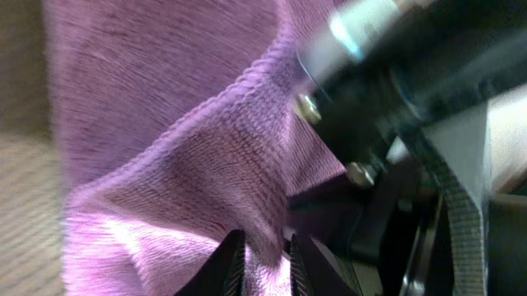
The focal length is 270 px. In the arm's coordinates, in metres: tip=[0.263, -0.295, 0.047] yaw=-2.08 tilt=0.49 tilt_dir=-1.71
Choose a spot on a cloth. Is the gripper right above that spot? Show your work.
Cloth: pixel (193, 152)
Where the gripper would land: (223, 193)
Offset right in the image: about -0.013 m
Offset up in the image: about 0.023 m
Image right, in the arm's axes = (cos(yaw), sin(yaw)) = (cos(-2.08), sin(-2.08)) = (-0.487, -0.873)
Image up, in the arm's axes = (-sin(yaw), cos(yaw)) = (0.873, -0.487)
Move = offset right * image right + offset up * image up = -0.013 * (-0.487, -0.873) + 0.023 * (0.873, -0.487) = (0.026, 0.000) m
Target = tip + move = (0.263, -0.295) + (0.026, 0.000) = (0.289, -0.295) m
Length of the move = sqrt(0.026^2 + 0.000^2) = 0.026 m
Lined up (within 0.02 m)? 0.026 >= 0.02, so no
